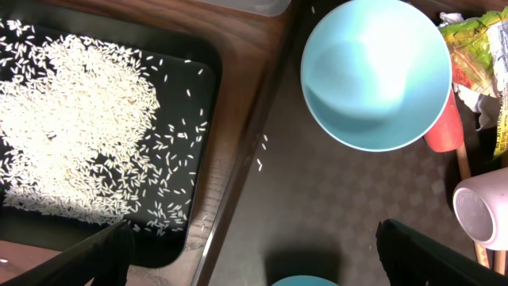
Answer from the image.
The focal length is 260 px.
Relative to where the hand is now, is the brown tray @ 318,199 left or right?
With the gripper as reference, the brown tray @ 318,199 sits to the right.

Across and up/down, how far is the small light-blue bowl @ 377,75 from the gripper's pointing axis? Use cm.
The sideways and vertical offset from the gripper's axis to the small light-blue bowl @ 377,75 is 11.3 cm to the right and 2.4 cm up.

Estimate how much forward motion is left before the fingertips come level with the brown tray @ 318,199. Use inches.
Counting only the direction the gripper points, the brown tray @ 318,199 is ahead of the jaw tips by 4.9 in.

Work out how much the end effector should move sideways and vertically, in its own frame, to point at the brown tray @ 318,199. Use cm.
To line the gripper up with the brown tray @ 318,199 in its own frame, it should move 6.0 cm to the right and 8.2 cm down.

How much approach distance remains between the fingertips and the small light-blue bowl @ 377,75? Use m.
Along the tool axis, the small light-blue bowl @ 377,75 sits beyond the tool tip by 0.171 m.

